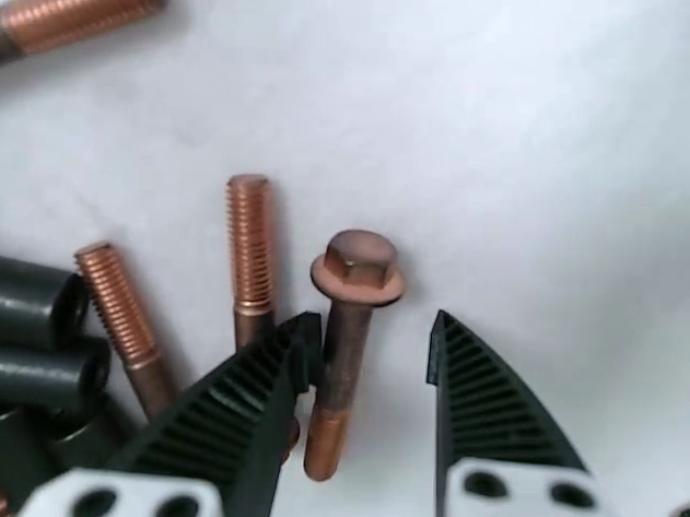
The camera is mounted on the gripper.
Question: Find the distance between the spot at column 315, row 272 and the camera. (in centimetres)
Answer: 11.4 centimetres.

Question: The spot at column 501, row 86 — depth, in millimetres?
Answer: 107 millimetres.

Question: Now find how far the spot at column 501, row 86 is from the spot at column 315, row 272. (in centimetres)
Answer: 5.8 centimetres.

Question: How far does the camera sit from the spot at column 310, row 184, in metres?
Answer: 0.115 metres.

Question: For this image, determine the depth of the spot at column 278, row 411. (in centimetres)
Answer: 10.5 centimetres.

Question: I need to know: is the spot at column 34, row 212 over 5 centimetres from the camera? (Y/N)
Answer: Y.

